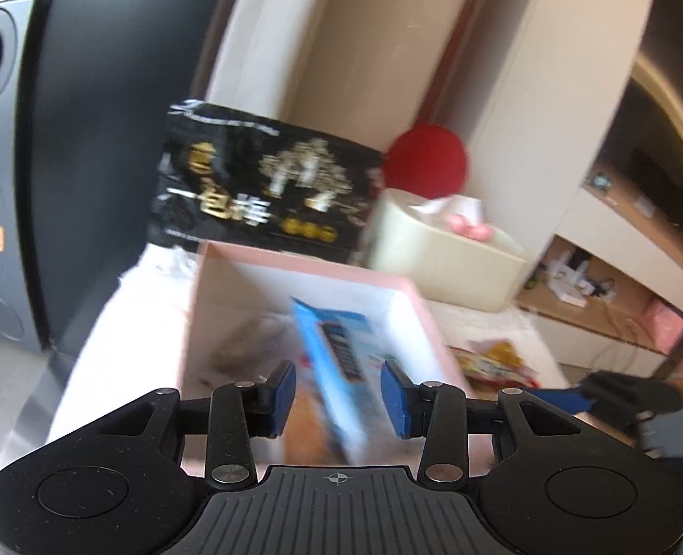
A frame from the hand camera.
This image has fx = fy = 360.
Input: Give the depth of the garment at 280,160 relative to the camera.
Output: Garment not found.
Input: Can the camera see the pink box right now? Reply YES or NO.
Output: YES.
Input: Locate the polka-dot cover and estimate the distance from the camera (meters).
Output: No polka-dot cover in view.
